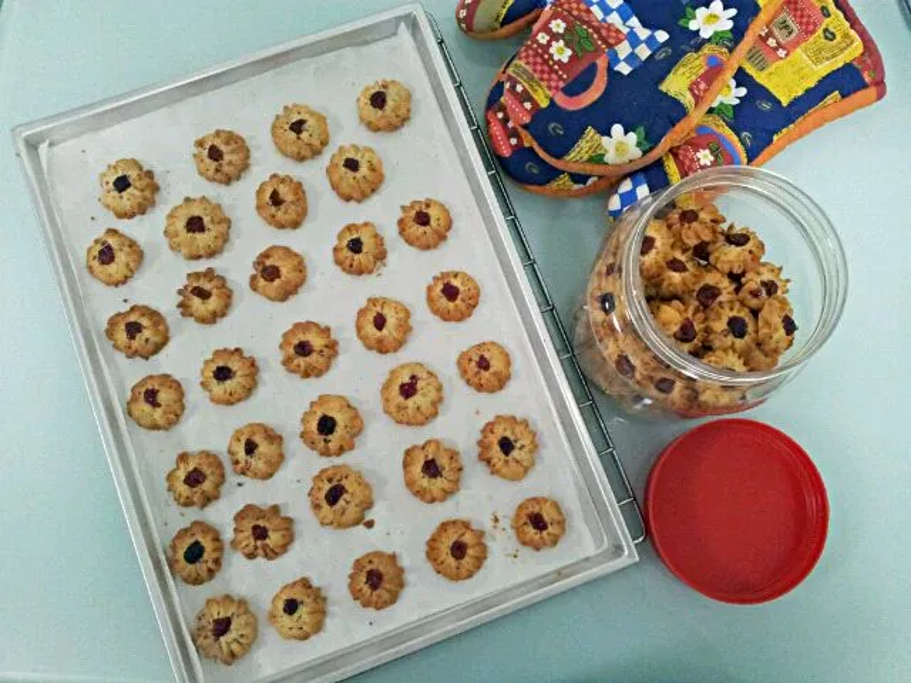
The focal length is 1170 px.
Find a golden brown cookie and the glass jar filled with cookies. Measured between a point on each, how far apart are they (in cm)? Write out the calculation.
Golden brown cookie: at (197, 228), depth ≈ 57.7 cm
Glass jar filled with cookies: at (712, 296), depth ≈ 53.5 cm
Difference across the image ≈ 24.7 cm
Depth difference = 57.7 − 53.5 = 4.2 cm
Total distance = √(difference across the image² + depth difference²) = √(24.7² + 4.2²) = 25.1 cm
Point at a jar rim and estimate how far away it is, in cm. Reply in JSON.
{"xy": [796, 215], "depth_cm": 55.8}
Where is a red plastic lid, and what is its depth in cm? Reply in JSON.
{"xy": [738, 511], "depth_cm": 58.2}
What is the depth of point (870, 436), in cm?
60.5
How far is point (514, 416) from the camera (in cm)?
58.0
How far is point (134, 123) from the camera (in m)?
0.59
